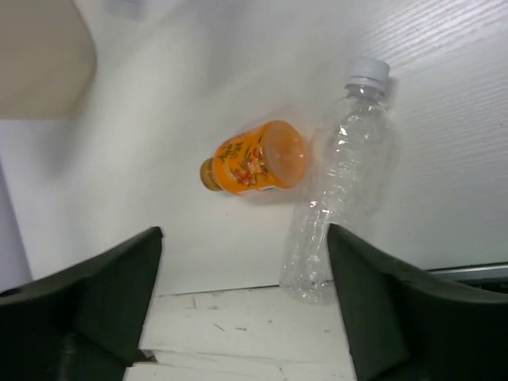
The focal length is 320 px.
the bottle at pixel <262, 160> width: 5.7 cm
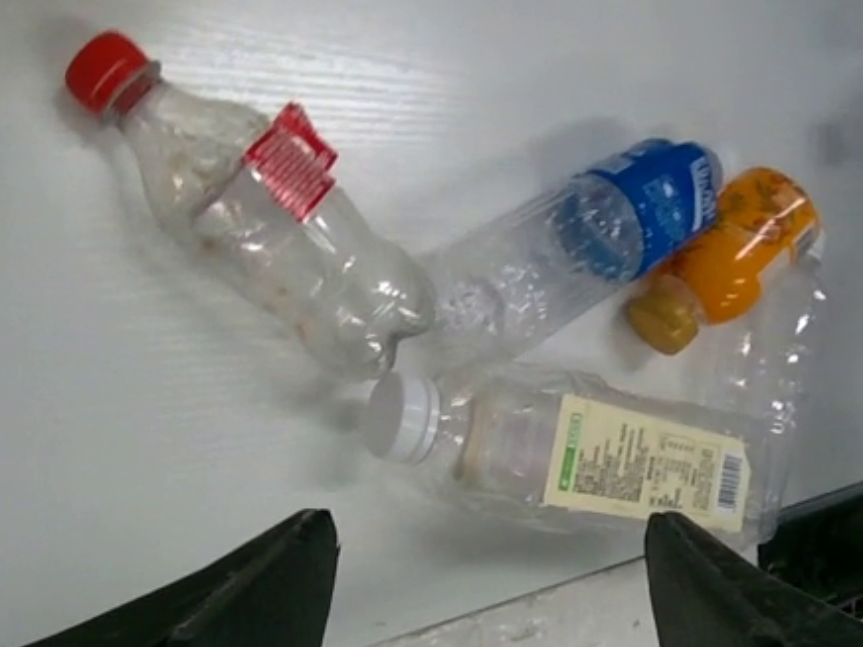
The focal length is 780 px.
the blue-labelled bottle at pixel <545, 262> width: 6.4 cm
